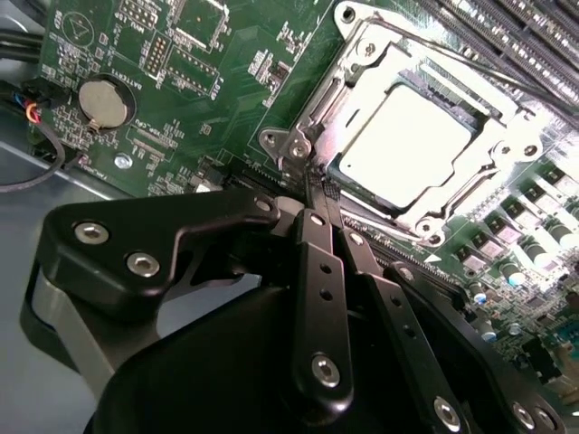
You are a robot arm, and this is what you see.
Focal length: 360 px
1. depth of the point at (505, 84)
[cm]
13.5 centimeters.
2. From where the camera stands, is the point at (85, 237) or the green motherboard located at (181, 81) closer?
The point at (85, 237).
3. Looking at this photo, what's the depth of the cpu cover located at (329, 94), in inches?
5.4 inches.
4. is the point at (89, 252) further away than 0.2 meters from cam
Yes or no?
No.
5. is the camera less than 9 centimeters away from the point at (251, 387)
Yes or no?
Yes.
